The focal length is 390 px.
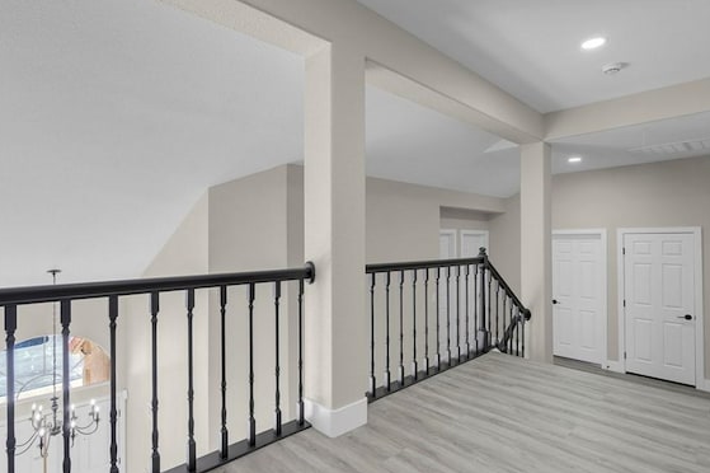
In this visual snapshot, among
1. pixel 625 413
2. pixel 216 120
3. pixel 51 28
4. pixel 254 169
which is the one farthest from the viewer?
pixel 254 169

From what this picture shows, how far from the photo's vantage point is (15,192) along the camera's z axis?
3248 millimetres

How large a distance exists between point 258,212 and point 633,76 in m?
3.71

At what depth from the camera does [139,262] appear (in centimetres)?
543

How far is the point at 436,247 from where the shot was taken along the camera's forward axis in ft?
20.0

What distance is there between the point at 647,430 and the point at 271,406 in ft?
10.8

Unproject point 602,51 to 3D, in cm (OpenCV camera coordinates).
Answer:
(181, -135, 287)

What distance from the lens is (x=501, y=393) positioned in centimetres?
276

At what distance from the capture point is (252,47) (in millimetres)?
2484

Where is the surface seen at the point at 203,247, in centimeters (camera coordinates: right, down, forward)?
(-167, 12, 437)

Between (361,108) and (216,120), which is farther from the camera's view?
(216,120)

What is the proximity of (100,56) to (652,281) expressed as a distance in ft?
21.9

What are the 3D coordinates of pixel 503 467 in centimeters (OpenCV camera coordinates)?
(72, 111, 189)

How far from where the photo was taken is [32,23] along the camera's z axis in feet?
6.62

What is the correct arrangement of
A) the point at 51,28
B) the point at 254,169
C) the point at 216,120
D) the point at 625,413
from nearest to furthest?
the point at 51,28 → the point at 625,413 → the point at 216,120 → the point at 254,169

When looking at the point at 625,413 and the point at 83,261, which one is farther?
the point at 83,261

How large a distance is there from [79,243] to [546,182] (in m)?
5.11

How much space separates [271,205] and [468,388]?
2665mm

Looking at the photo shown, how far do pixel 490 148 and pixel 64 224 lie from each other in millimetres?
4932

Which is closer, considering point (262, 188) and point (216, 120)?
point (216, 120)

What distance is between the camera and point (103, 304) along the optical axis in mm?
6076

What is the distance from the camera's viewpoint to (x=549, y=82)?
3382mm

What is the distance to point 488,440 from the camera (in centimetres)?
212
